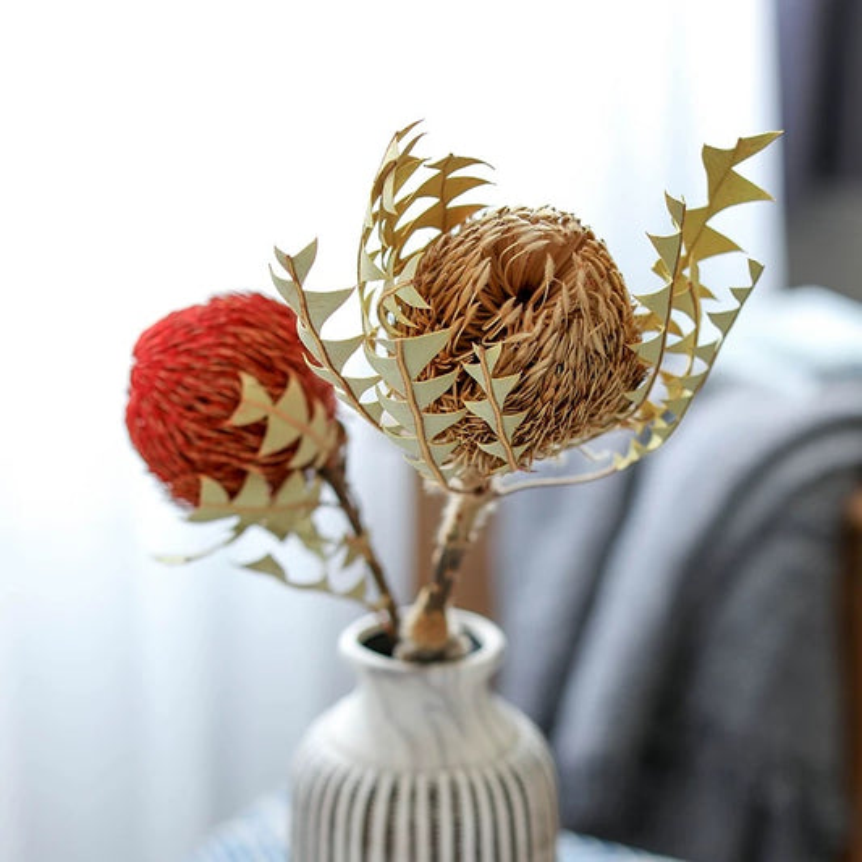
Operator: Which sits in front relative to the camera, the white ribbed vase seen at column 424, row 764 or the dried flower arrangement?
Robot: The dried flower arrangement.
Operator: What depth does the camera see the dried banksia stem seen at column 532, row 330 at?
Robot: 0.618 metres.
Operator: Can you see whether the point at column 498, row 249 or the point at column 68, row 156 is farther from the camera?
Robot: The point at column 68, row 156.
Operator: I'd like to know the distance between the dried flower arrangement seen at column 432, row 367 and the white ribbed vase seen at column 424, row 764.
Robot: 0.191 metres.
